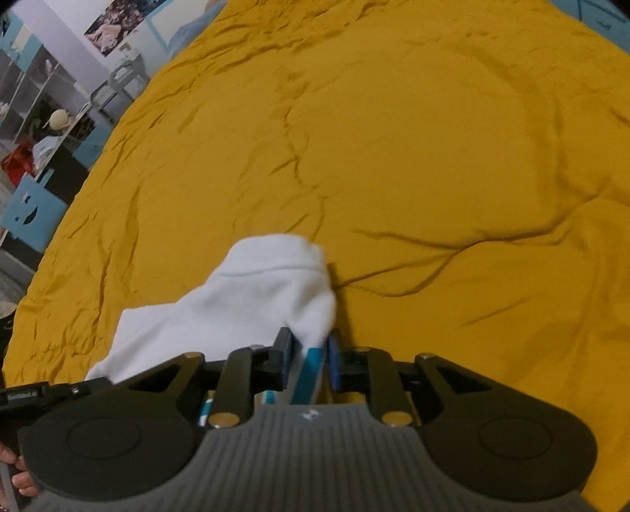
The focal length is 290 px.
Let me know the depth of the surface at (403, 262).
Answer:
17.7 cm.
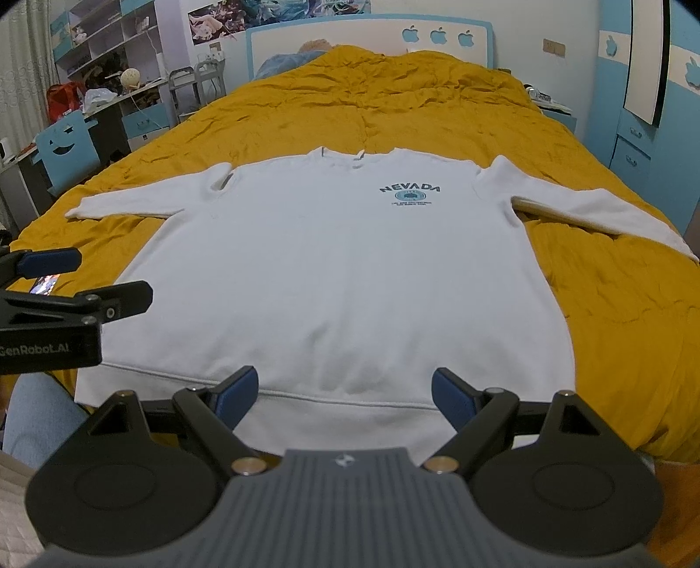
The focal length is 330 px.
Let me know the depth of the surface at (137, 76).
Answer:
145.9 cm.
